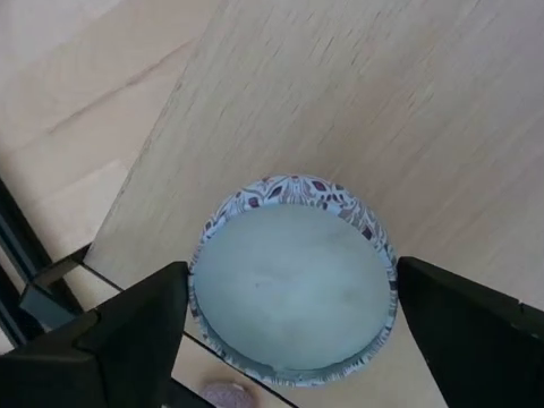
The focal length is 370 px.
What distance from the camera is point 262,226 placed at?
0.323ft

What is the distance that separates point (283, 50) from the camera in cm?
13.4

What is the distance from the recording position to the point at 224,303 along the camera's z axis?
10.6 centimetres

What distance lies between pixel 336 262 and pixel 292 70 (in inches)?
2.95

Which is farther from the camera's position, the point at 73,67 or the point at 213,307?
the point at 73,67

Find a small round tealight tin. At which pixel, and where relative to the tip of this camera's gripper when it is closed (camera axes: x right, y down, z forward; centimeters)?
(292, 287), offset (0.1, 0.3, -0.7)

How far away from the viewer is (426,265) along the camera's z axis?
9.8 centimetres

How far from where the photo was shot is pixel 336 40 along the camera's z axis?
0.431 feet

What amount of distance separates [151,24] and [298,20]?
0.178 m

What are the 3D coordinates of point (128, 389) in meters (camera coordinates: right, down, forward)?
(-0.027, 0.035, 0.068)

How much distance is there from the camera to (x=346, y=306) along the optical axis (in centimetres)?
10.2

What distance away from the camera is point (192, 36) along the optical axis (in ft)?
0.862

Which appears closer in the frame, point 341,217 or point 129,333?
point 129,333

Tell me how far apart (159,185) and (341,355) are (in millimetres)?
96

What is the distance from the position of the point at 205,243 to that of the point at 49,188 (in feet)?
0.934

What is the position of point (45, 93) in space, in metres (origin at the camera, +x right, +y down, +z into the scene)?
(-0.186, -0.091, 0.292)

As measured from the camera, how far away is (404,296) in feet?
0.336

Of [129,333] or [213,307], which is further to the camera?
[213,307]
